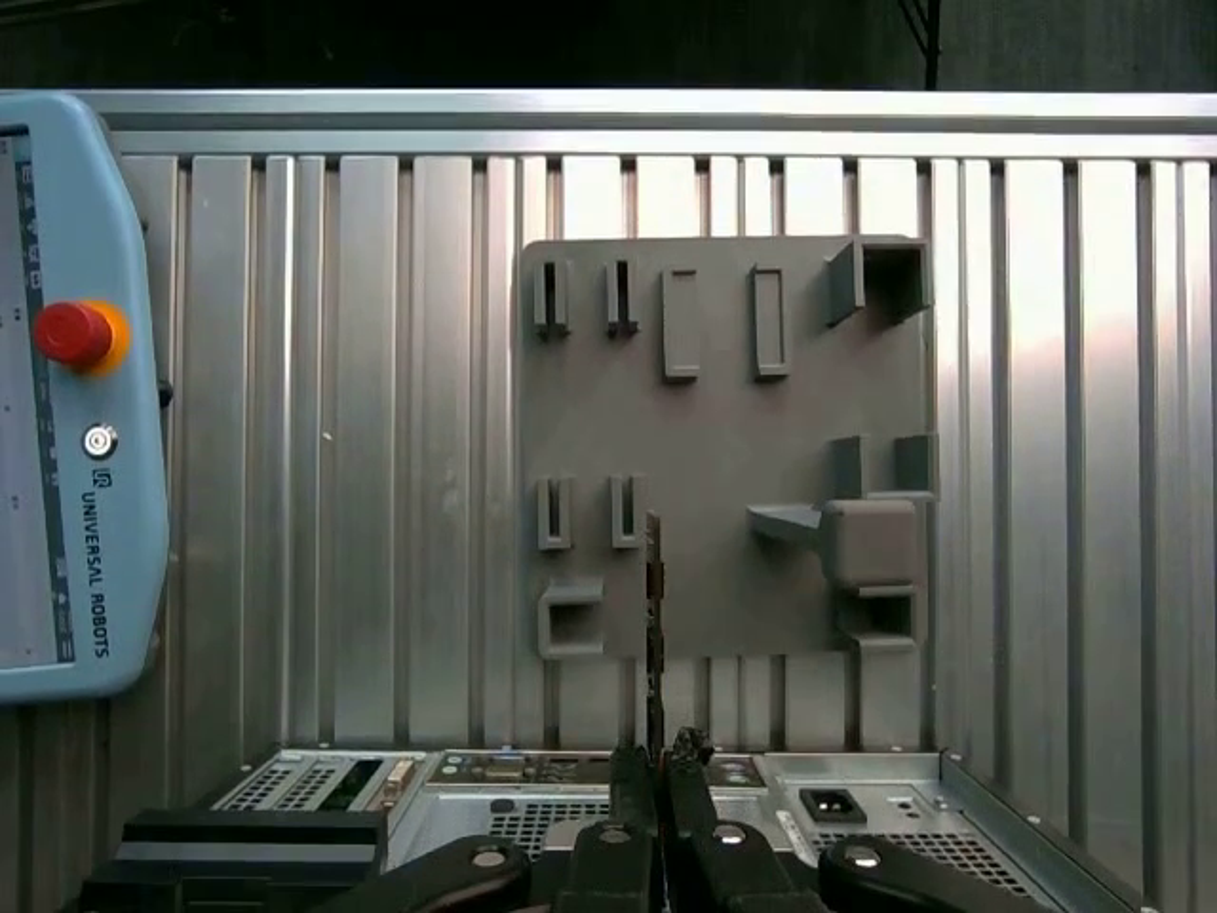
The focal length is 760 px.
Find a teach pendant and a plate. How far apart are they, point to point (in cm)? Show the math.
Teach pendant: pixel (59, 381), depth ≈ 35.7 cm
Plate: pixel (723, 381), depth ≈ 39.1 cm
Gap in the image plane ≈ 32.2 cm
Depth gap = 39.1 − 35.7 = 3.4 cm
Straight-line distance = √(gap in the image plane² + depth gap²) = √(32.2² + 3.4²) = 32.4 cm
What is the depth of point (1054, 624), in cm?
39.5
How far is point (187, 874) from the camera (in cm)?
24.7
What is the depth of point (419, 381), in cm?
39.7
